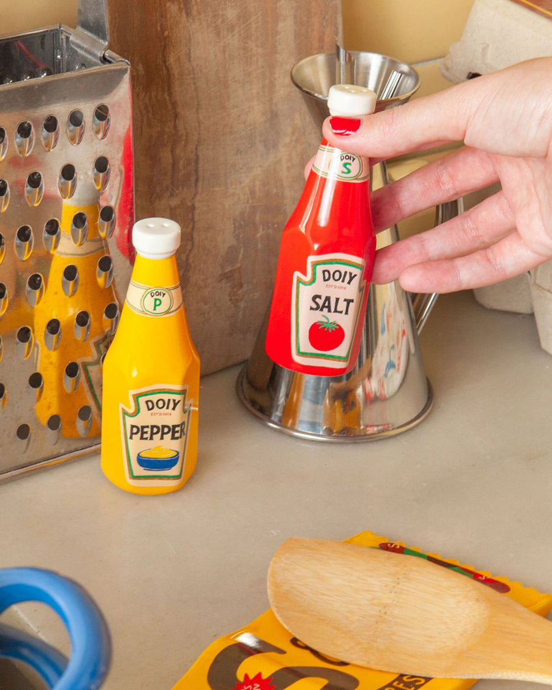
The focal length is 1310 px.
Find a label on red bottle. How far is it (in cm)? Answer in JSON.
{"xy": [327, 310], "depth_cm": 54.6}
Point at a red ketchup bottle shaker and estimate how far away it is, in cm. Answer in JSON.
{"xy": [325, 258], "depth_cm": 53.8}
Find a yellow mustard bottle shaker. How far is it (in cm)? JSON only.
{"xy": [151, 373], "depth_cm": 53.9}
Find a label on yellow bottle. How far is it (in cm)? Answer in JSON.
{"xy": [156, 435], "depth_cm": 55.1}
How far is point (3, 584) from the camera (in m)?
0.446
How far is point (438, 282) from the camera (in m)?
0.584
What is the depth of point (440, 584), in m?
0.513
